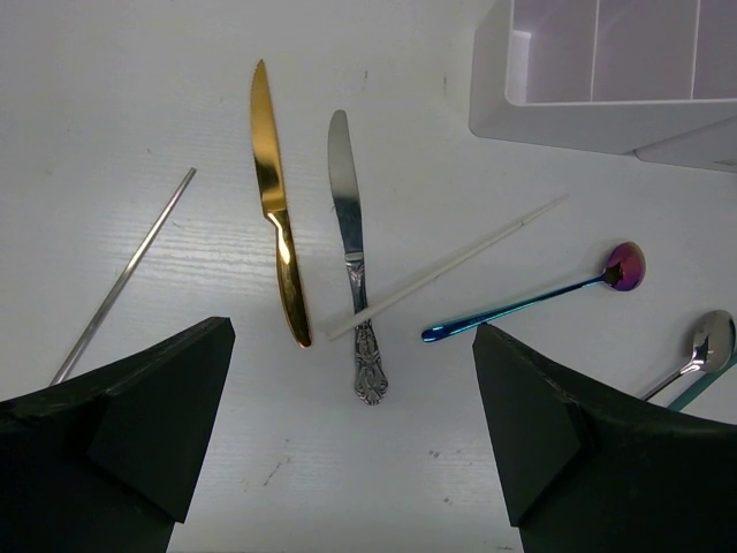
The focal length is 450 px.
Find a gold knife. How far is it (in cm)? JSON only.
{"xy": [270, 175], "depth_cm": 34.0}
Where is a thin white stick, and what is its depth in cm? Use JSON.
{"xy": [518, 224], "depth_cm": 37.0}
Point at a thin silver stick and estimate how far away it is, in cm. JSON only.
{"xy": [104, 310], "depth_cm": 32.6}
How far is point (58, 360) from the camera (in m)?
0.32
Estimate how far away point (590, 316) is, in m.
0.38
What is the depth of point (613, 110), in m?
0.28
